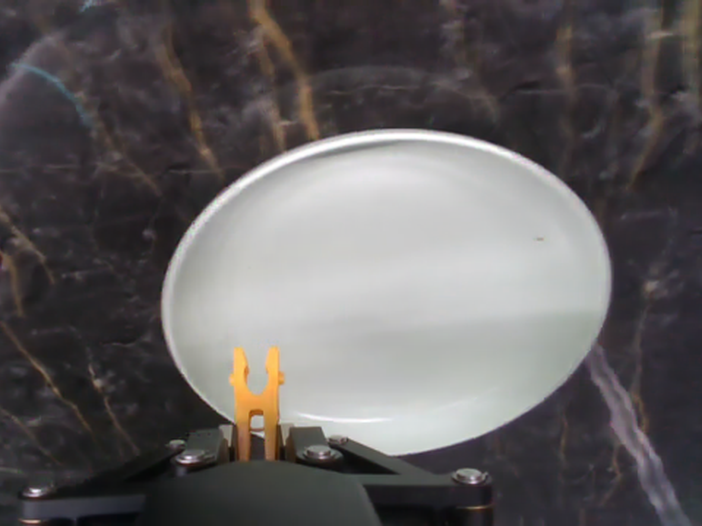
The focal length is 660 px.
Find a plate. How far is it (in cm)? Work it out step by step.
Position in the image: (395, 256)
Endpoints: (182, 241), (596, 333)
Size in pixels = √((596 − 182)² + (333 − 241)²) = 424 px
True size ≈ 19.1 cm
Depth = focal length × true size / size in pixels = 660 × 19.1 / 424 = 29.7 cm
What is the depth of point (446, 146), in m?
0.25
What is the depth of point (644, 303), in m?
0.33
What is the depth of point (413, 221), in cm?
29.6
